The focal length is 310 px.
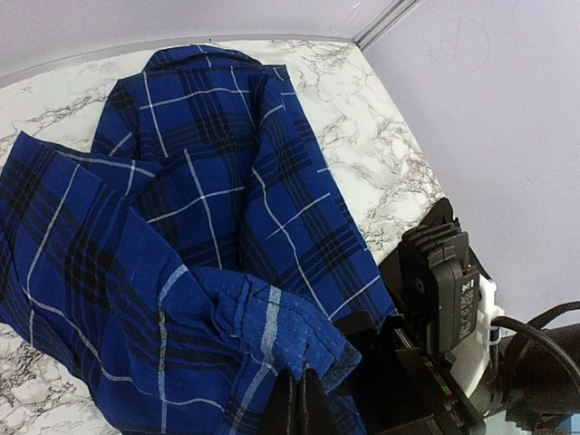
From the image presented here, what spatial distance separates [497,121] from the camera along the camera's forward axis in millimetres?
490

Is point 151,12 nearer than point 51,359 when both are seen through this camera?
No

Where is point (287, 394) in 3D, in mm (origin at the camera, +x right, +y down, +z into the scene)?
(-2, 47, 74)

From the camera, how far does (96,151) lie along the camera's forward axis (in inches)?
10.23

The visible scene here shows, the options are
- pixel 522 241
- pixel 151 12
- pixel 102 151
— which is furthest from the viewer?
pixel 522 241

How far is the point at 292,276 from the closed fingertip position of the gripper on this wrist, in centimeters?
23.9

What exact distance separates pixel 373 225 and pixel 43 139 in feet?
1.474

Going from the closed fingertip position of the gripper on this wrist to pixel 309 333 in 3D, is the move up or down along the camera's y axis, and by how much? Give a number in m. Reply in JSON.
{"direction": "up", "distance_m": 0.018}

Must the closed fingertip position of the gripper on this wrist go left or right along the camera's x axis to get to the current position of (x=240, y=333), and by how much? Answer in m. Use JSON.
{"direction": "left", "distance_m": 0.020}

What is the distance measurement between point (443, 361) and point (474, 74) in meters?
0.580

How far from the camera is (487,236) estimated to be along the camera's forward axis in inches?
23.27

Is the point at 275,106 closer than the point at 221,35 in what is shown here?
Yes

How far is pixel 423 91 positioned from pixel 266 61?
36.0 cm

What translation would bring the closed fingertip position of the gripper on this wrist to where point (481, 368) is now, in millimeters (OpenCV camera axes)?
(86, 15, 22)

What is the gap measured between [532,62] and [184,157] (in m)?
0.598

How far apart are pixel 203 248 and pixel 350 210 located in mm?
224

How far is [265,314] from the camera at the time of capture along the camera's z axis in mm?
97

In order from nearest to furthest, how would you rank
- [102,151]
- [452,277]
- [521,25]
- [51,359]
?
[452,277]
[51,359]
[102,151]
[521,25]

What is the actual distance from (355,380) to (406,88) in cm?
63.6

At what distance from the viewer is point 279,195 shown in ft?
1.153

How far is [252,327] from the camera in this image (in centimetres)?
9.6

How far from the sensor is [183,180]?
0.983 feet

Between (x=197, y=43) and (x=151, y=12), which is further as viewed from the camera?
(x=197, y=43)

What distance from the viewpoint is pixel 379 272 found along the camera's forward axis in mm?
396

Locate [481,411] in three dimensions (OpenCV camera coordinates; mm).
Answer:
(105, 106, 128)

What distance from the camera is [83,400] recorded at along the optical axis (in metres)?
0.204

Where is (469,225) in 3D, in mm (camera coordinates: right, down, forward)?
(394, 4, 616)
